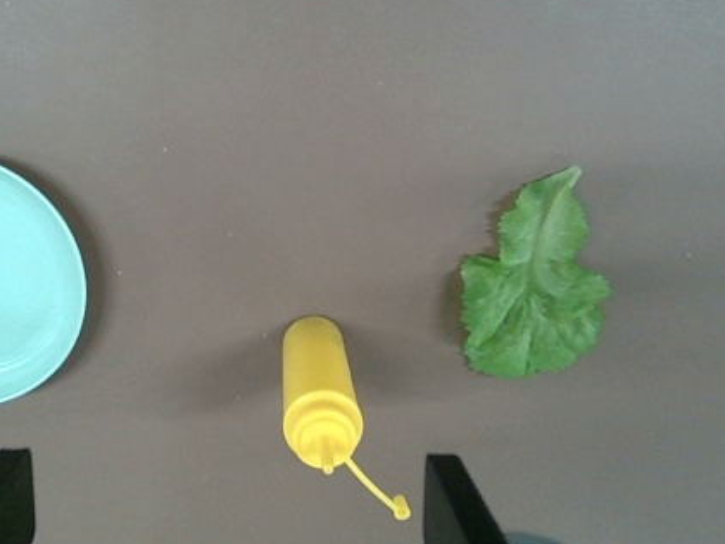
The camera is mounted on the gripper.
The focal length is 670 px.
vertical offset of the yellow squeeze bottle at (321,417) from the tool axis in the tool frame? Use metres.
down by 0.074 metres
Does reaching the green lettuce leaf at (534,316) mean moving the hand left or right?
right
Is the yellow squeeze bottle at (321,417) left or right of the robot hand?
right
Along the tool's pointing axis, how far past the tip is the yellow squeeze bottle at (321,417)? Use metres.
approximately 0.209 metres
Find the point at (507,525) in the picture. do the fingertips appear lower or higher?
higher
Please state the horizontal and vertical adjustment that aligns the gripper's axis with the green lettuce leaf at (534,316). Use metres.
right by 0.212 metres; down by 0.051 metres
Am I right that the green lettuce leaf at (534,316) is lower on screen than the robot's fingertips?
no
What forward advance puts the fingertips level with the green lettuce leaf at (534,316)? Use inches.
approximately 13.6 inches
